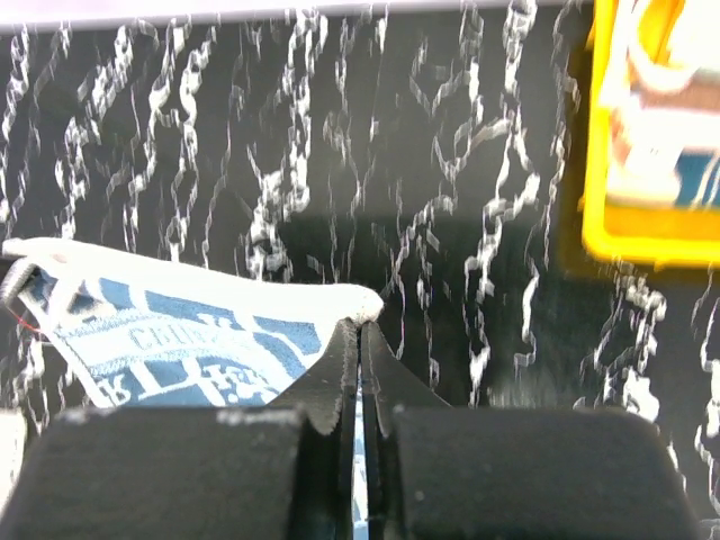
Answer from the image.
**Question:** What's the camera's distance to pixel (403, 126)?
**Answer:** 422 millimeters.

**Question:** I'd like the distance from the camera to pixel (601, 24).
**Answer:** 326 millimeters.

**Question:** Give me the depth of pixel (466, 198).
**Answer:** 398 millimeters.

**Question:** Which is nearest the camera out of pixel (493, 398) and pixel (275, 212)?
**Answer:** Pixel (493, 398).

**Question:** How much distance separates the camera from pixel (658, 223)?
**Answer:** 351 millimeters.

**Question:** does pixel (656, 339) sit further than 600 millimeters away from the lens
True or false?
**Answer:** False.

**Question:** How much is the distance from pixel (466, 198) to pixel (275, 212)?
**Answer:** 187 millimeters.

